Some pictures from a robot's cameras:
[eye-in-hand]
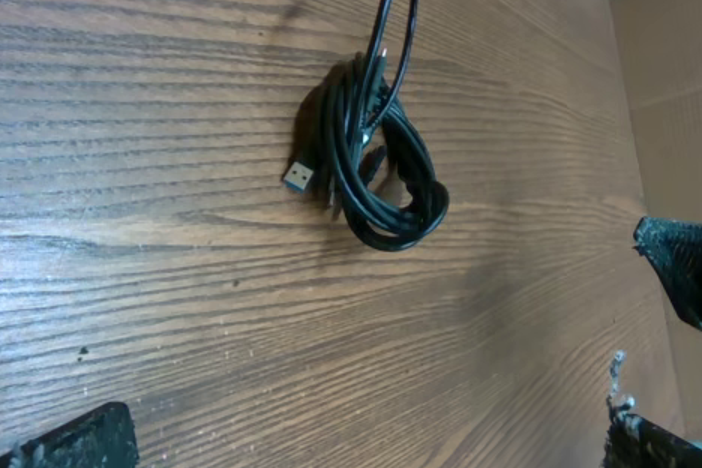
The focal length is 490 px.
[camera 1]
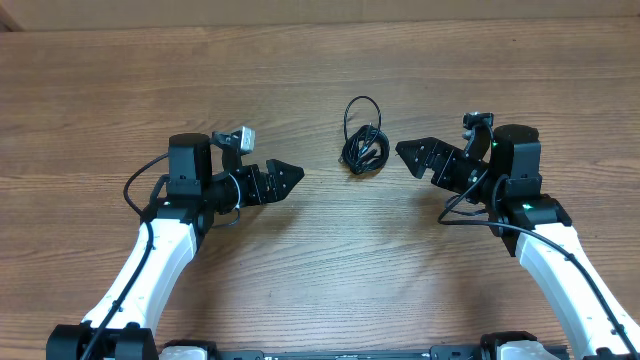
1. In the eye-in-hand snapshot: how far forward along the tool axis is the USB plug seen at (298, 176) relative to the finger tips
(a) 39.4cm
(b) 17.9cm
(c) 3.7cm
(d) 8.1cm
b
